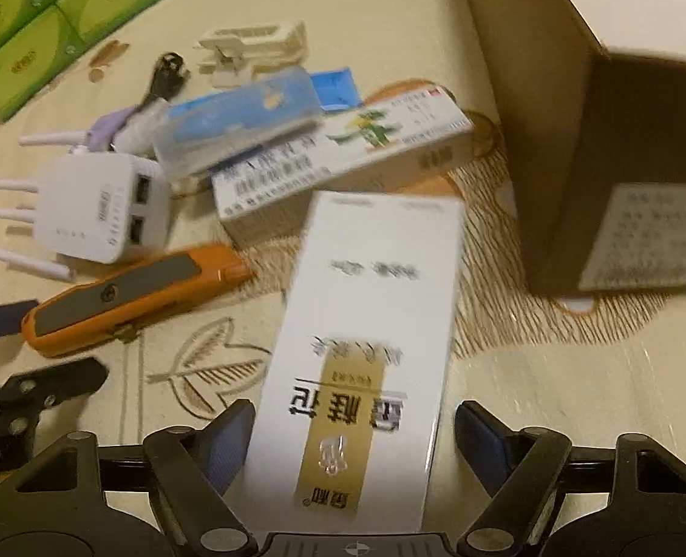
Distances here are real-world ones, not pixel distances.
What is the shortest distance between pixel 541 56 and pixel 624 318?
111mm

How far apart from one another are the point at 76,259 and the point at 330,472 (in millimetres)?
222

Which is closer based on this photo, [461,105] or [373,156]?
[373,156]

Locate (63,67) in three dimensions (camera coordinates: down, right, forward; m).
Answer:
(-0.251, -0.328, 0.417)

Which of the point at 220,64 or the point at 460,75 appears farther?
the point at 220,64

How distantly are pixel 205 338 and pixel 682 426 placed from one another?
213 mm

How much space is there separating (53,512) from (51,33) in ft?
1.76

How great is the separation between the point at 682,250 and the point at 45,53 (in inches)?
23.04

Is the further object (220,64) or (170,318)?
(220,64)

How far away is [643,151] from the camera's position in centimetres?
9.7

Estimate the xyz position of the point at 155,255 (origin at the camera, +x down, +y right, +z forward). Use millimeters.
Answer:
(-13, -101, 230)

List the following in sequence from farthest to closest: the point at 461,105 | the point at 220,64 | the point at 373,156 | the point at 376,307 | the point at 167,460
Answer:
the point at 220,64
the point at 461,105
the point at 373,156
the point at 376,307
the point at 167,460

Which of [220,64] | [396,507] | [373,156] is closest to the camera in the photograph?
[396,507]

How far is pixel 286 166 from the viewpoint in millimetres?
209

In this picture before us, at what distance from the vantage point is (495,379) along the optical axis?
0.17 meters

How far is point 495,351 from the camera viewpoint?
171 millimetres

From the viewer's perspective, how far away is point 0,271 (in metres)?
0.27

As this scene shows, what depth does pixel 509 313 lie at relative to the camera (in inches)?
6.96

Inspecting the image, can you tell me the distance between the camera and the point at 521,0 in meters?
0.13

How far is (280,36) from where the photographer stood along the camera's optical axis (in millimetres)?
274

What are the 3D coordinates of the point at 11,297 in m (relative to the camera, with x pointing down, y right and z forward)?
(0.010, -0.230, 0.253)

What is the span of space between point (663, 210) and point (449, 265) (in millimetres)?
73

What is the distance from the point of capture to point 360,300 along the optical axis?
0.442 feet
